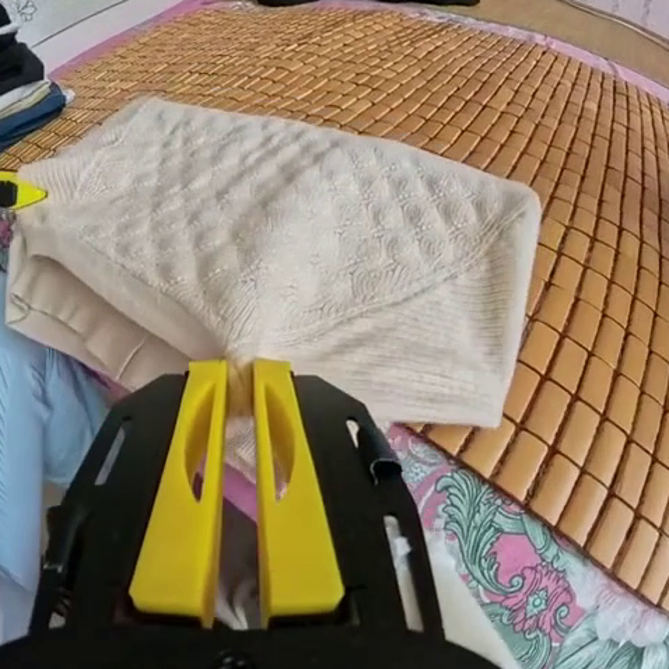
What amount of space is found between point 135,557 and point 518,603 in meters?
0.237

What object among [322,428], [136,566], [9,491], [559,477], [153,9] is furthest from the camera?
[153,9]

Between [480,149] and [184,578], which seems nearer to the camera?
[184,578]

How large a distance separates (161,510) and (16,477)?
0.472 m

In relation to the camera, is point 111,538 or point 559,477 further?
point 559,477

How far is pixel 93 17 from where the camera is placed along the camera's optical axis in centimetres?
87.5

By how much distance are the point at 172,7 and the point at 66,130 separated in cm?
96.2

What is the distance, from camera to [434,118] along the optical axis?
1.590 feet

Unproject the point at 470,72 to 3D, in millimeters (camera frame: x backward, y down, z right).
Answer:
(-571, -423, 247)

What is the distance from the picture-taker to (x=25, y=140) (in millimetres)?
575

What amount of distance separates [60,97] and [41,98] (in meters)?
0.041

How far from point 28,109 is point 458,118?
77.2 centimetres

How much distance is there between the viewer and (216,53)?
0.684 meters

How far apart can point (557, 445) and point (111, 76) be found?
105.1 cm

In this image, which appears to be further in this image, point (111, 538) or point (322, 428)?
point (322, 428)

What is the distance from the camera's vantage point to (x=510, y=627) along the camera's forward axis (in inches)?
7.56

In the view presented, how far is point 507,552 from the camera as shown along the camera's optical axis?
0.210 metres

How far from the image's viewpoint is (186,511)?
0.066 meters

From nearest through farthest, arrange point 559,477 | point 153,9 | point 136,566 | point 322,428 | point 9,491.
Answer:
point 136,566
point 322,428
point 559,477
point 9,491
point 153,9

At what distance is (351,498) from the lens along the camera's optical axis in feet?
0.248

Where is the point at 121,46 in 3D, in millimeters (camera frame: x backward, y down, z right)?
(-866, -863, -556)

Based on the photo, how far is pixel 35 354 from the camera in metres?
0.417

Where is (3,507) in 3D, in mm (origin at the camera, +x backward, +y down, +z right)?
(-321, 204, -376)
